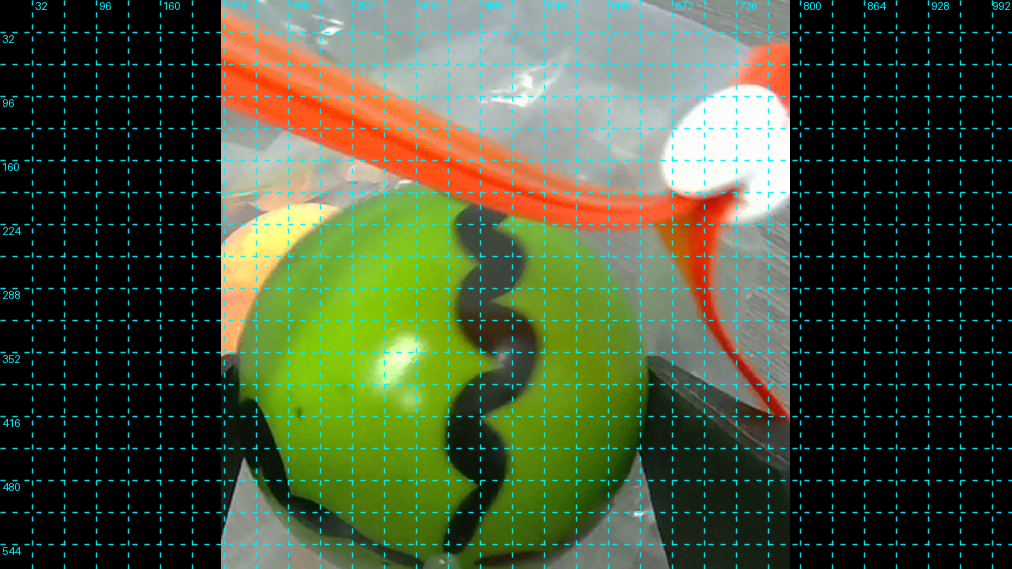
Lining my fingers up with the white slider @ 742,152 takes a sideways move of 39 mm to the right.
